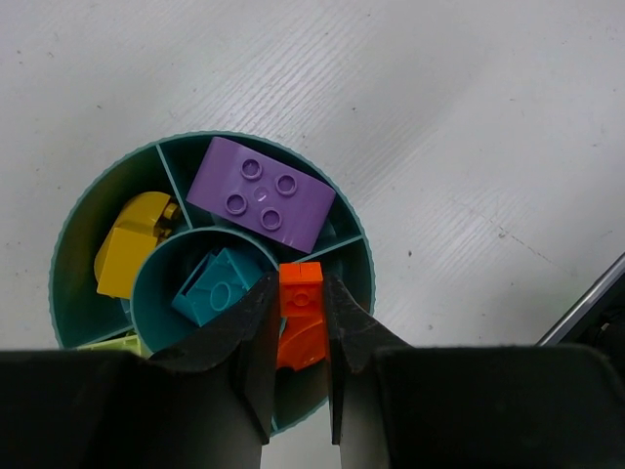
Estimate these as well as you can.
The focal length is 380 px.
compared to the round teal plastic dish at (88, 317), the purple brick at (241, 186) is more to the right in this shot.
Toward the round teal plastic dish at (88, 317), the purple brick at (241, 186) must move in the image in this vertical direction: down.
